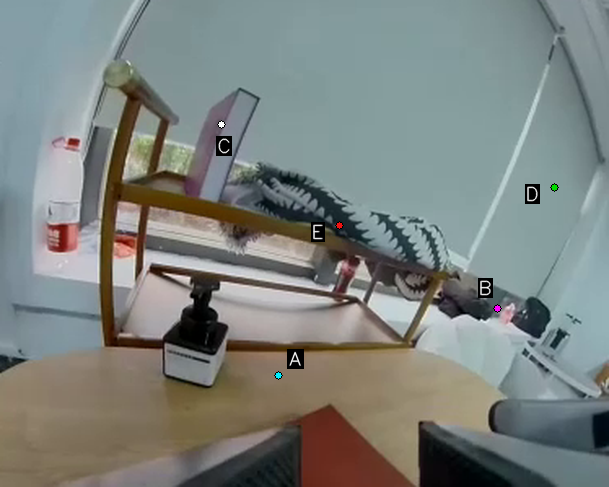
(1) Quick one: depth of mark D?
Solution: 138.0 centimeters
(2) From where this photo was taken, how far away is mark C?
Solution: 32.0 centimeters
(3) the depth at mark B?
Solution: 163.7 centimeters
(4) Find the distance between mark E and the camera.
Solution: 38.8 centimeters
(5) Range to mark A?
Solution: 34.8 centimeters
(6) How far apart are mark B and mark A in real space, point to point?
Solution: 214.3 centimeters
